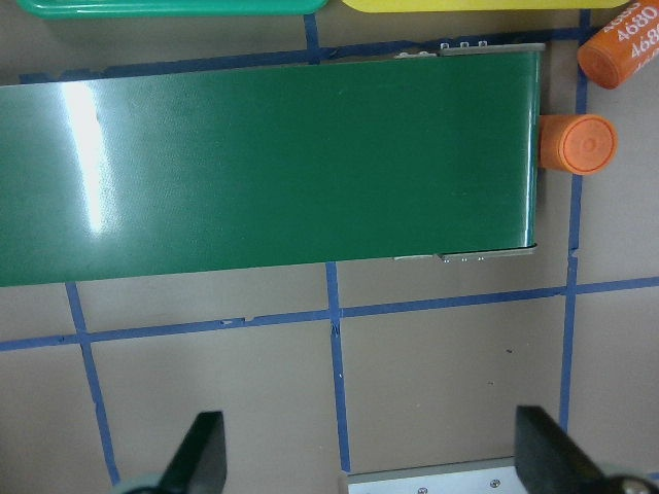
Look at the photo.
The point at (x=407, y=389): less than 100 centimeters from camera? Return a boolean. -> True
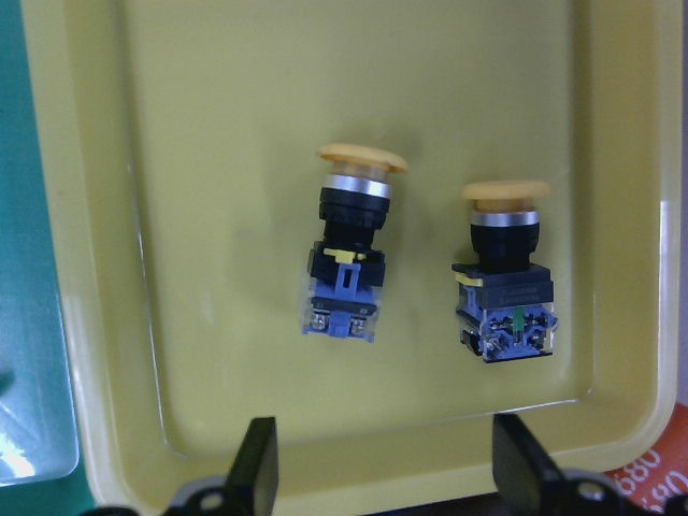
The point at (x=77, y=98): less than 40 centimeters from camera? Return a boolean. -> True
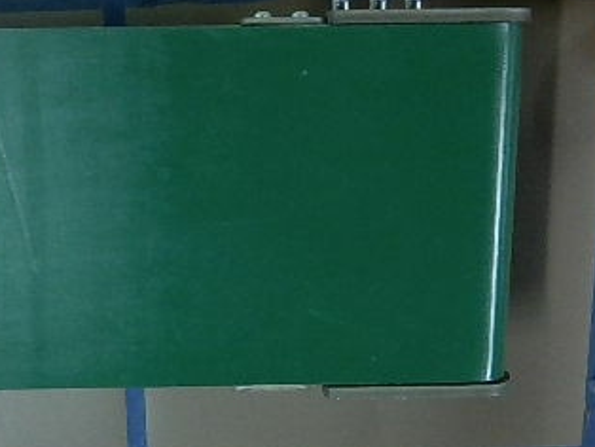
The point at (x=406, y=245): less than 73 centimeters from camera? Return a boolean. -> True
